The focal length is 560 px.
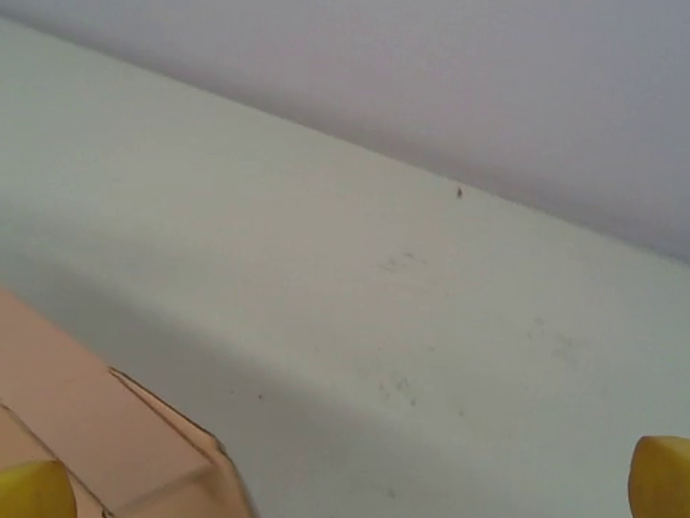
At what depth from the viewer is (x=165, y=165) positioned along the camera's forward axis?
504 millimetres

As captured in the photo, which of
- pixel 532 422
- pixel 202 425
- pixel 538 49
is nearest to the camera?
pixel 202 425

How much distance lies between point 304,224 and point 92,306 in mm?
188

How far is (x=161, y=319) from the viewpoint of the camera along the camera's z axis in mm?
390

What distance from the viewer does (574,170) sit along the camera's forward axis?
0.51 metres

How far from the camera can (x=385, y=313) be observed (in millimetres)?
440

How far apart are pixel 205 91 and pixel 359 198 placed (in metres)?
0.21

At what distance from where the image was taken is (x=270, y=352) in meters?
0.39

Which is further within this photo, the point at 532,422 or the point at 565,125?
the point at 565,125

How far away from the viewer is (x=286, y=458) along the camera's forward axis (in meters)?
0.34

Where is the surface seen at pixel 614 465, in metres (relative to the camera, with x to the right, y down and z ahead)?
(0.187, 0.143, 0.389)

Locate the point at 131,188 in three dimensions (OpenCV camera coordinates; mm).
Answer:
(-182, -60, 473)

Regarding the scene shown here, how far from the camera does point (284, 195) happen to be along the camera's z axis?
0.51 m

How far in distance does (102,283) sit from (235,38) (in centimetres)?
28.0

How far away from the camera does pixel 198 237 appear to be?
0.45m

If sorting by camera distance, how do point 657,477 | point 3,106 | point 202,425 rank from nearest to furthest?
point 657,477 < point 202,425 < point 3,106

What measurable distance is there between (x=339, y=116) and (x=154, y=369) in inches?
12.39

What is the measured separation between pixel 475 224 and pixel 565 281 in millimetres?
98

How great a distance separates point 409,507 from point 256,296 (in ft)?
0.60

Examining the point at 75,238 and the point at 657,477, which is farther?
the point at 75,238

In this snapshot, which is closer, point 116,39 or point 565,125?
point 565,125

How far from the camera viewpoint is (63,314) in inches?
14.70

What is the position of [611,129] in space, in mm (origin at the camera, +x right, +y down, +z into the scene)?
(226, -109, 477)
